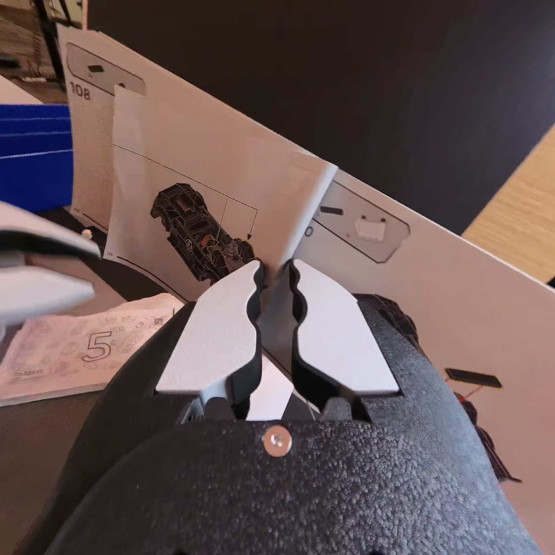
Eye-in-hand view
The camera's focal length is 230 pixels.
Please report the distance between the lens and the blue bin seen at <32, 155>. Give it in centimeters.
35.8
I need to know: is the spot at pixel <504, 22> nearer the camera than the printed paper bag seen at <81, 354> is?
Yes.
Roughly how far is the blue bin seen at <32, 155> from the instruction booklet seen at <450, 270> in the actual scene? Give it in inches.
21.8
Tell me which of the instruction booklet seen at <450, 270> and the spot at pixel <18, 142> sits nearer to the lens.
instruction booklet seen at <450, 270>
